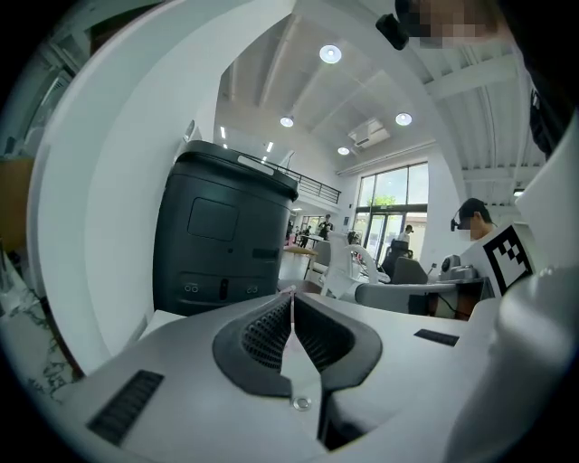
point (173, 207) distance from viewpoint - 359 mm.
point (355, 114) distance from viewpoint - 3778 mm.
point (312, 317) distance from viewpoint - 81 mm.
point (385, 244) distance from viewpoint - 4709 mm.
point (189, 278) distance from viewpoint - 394 mm.
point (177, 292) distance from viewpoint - 374 mm.
